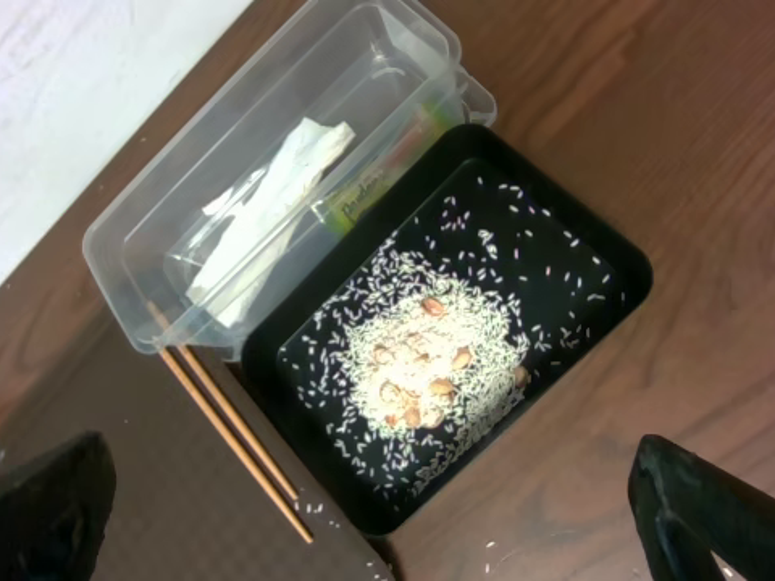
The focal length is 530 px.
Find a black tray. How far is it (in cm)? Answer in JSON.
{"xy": [580, 263], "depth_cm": 38.3}
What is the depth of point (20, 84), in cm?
46.9
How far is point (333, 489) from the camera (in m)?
0.40
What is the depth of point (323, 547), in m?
0.41
